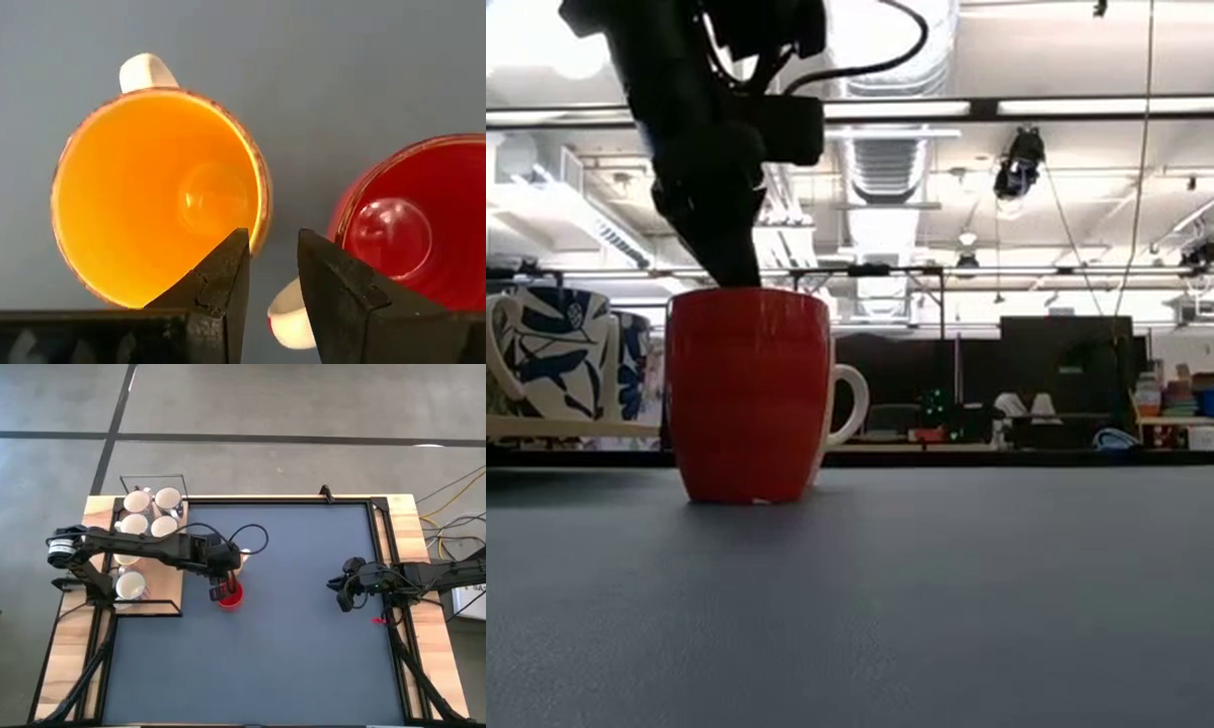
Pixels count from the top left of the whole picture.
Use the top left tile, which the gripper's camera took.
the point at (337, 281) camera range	7 cm.
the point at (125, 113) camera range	13 cm.
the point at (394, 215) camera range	19 cm.
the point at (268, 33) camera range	23 cm.
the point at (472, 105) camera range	20 cm.
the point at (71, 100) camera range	25 cm.
